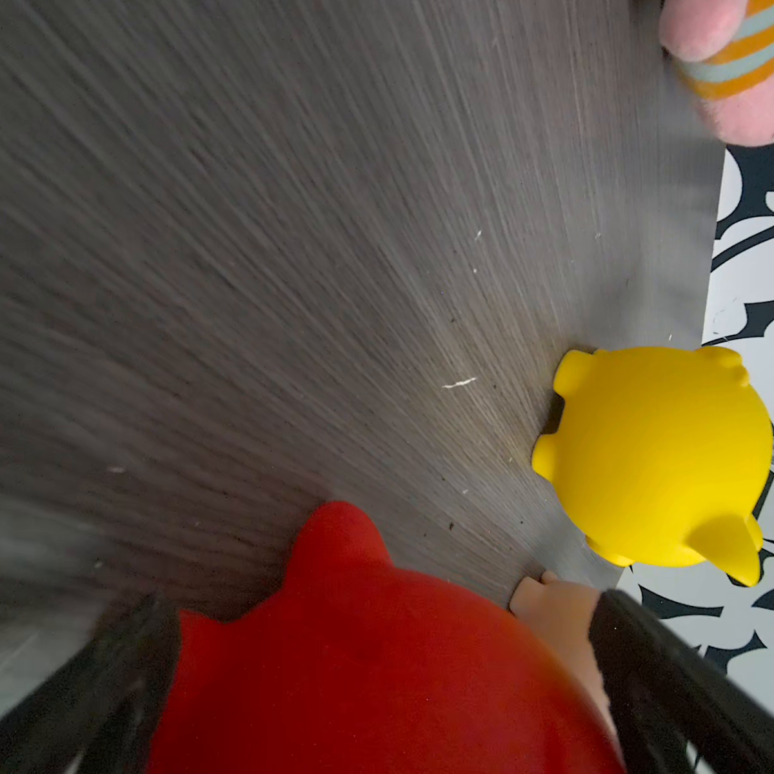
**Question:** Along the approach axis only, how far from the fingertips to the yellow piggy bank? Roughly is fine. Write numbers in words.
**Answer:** Ten centimetres

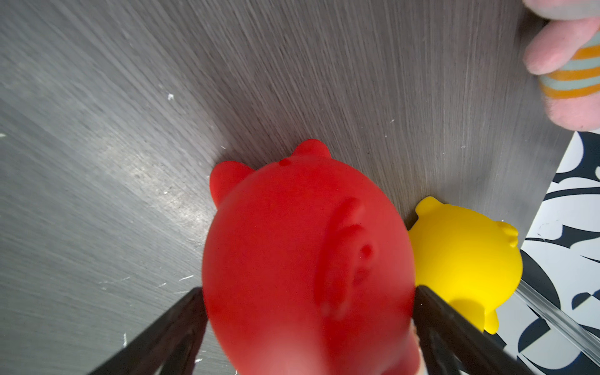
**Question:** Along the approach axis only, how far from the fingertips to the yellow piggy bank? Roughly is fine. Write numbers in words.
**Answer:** Eight centimetres

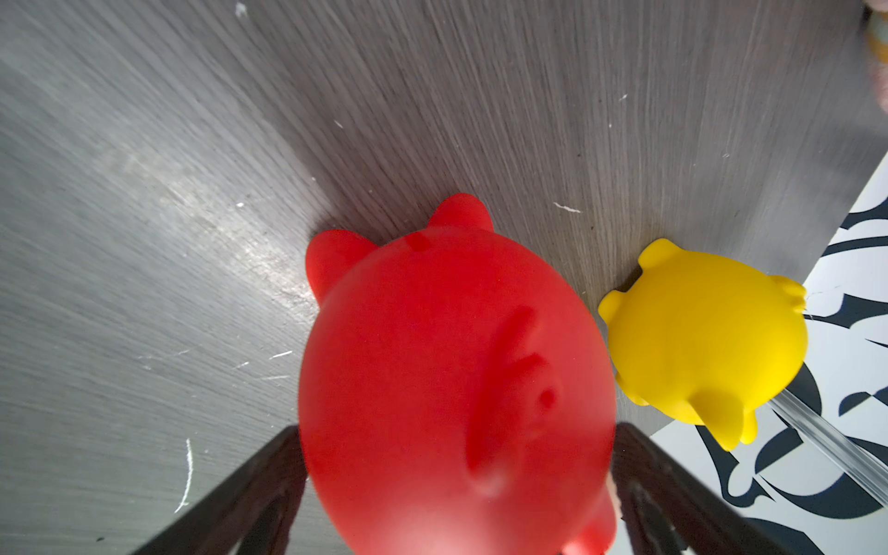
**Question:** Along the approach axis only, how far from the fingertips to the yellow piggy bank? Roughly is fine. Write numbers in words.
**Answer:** Nine centimetres

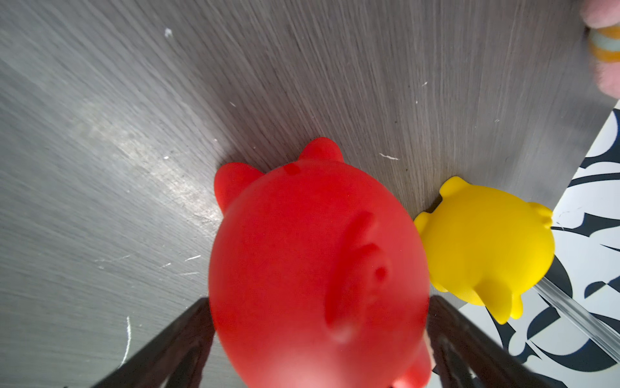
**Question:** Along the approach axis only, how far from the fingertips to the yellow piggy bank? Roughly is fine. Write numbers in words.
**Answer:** Nine centimetres

